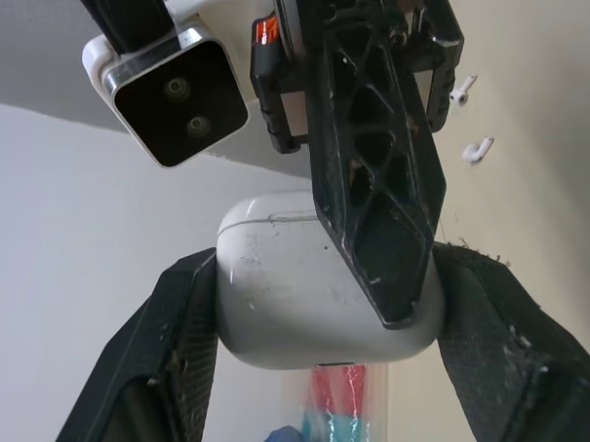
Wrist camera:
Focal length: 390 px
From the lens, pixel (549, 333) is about 63 millimetres away.
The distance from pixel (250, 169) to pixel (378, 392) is 634 millimetres.
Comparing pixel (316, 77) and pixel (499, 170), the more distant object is pixel (499, 170).
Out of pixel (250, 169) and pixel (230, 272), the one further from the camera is pixel (250, 169).
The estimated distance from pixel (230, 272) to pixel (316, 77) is 48 millimetres.
